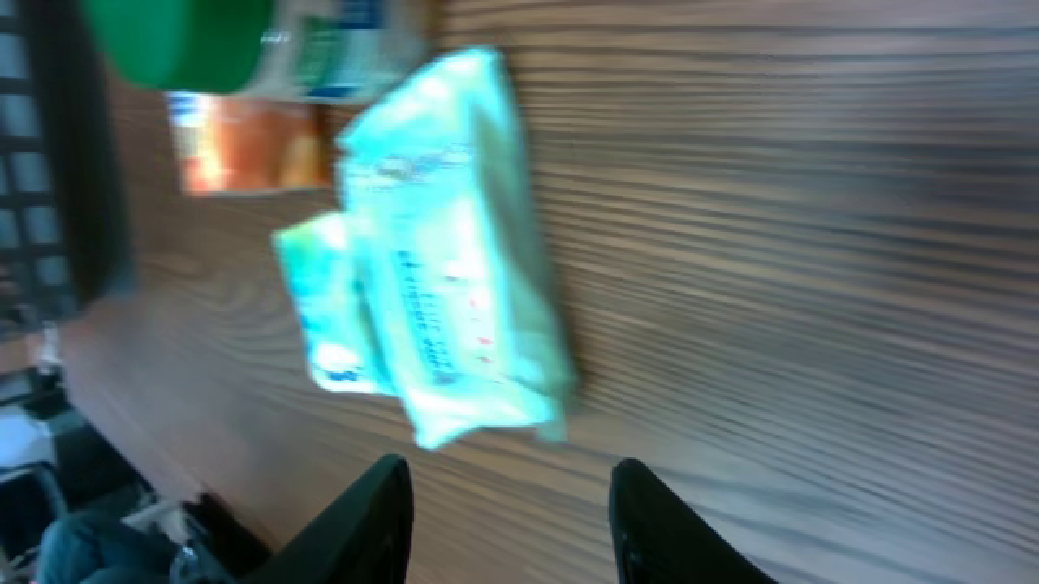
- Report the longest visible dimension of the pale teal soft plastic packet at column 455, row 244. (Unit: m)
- Best guess, 0.120 m.
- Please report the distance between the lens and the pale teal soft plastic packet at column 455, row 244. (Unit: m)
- I'd estimate 0.167 m.
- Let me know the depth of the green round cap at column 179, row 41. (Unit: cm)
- Looks like 12.8 cm.
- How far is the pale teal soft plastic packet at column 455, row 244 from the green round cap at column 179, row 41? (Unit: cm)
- Around 8.8 cm, point to point.
